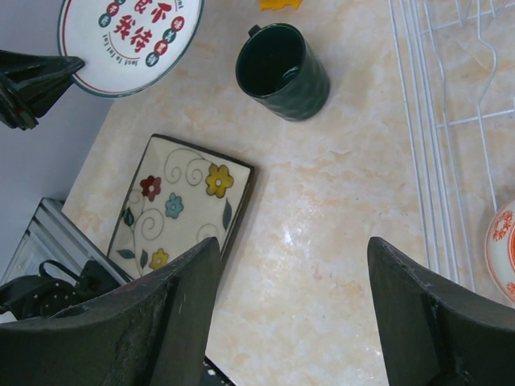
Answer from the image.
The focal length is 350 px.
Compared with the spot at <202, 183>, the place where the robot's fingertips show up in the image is lower.
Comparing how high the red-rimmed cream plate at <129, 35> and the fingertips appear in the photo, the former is higher.
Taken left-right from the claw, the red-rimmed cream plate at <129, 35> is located 19.7 centimetres to the left.
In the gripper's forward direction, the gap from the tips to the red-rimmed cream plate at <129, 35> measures 31.8 centimetres.
